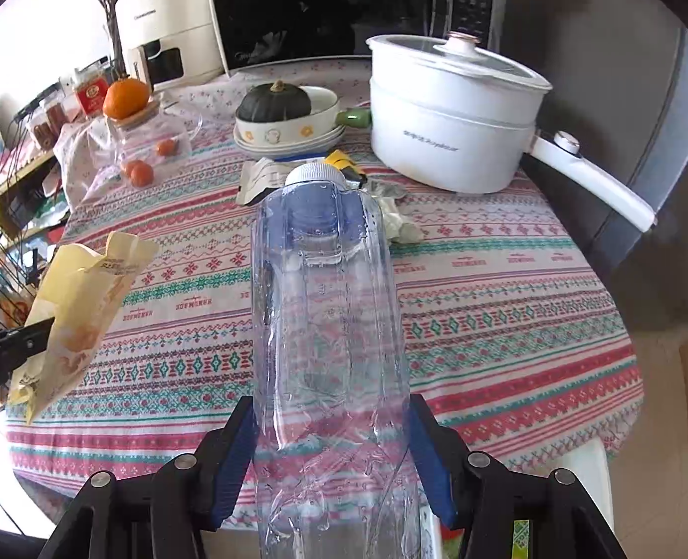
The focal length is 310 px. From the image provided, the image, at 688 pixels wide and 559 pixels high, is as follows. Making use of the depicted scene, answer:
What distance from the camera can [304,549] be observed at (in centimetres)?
7.2

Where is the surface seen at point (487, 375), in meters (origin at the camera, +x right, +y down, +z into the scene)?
(0.121, 0.077, 0.229)

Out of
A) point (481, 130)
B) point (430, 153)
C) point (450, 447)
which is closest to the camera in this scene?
point (450, 447)

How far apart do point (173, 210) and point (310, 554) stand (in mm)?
423

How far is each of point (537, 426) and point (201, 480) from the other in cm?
25.1

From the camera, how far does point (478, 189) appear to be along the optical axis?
355mm

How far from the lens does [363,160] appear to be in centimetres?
41.7

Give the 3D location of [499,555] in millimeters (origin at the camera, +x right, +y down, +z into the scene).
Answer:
(33, 53, 36)

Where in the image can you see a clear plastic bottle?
[325,331]

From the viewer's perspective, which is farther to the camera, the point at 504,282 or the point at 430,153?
the point at 430,153

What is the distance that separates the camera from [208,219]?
14.03 inches

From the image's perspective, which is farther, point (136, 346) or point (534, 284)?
point (534, 284)

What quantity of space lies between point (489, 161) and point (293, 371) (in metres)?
0.338

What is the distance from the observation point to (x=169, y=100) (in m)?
0.467

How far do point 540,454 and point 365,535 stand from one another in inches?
7.65

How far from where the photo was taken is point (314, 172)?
0.148m

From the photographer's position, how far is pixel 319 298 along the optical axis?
0.392ft

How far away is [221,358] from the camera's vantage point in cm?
24.5
